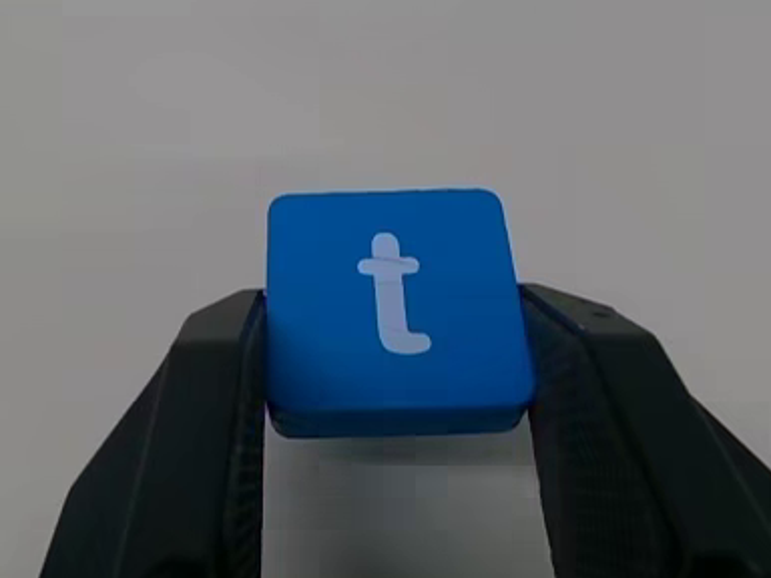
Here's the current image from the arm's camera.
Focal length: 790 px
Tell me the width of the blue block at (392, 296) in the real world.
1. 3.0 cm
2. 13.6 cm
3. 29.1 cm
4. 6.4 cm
1
